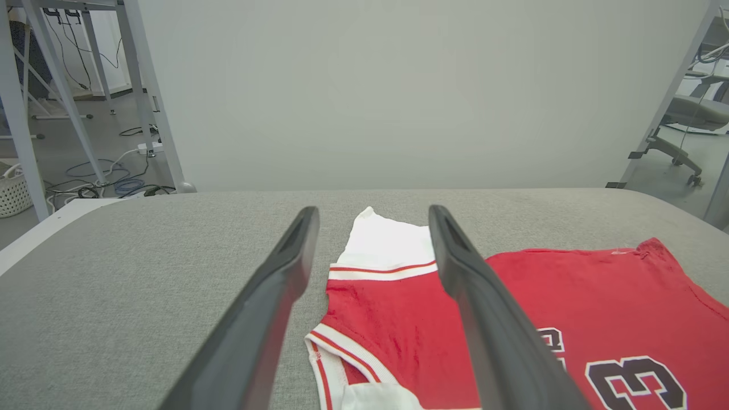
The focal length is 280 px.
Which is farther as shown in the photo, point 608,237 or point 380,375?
point 608,237

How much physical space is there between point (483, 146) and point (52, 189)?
1664 mm

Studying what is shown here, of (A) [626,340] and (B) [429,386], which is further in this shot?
(A) [626,340]

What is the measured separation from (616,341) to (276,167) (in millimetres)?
675

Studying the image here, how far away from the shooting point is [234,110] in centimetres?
62.4

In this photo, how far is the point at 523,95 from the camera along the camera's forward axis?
63.0cm

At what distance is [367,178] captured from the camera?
2.382ft

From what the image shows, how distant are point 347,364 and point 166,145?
0.690 metres

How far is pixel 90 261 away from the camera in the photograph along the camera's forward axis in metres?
0.300

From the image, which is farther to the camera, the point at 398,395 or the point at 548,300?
the point at 548,300

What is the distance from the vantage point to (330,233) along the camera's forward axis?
356mm

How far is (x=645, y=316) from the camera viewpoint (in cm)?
26.8

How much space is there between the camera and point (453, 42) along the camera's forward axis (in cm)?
56.8

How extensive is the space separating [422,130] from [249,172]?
1.462 ft

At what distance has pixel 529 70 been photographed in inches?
23.69

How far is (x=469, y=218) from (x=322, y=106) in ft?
1.329

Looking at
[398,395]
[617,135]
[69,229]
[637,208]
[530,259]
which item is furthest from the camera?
[617,135]

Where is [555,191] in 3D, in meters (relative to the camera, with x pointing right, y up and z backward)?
(0.379, 0.008, -0.541)

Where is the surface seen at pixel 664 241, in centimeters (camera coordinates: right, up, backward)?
(44.8, -7.0, -39.0)

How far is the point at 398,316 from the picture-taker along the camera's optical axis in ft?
0.820

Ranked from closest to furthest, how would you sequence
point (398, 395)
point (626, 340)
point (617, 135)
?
1. point (398, 395)
2. point (626, 340)
3. point (617, 135)

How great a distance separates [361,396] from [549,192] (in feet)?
1.711

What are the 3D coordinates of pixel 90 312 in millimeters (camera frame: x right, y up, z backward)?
(-251, -109, -242)
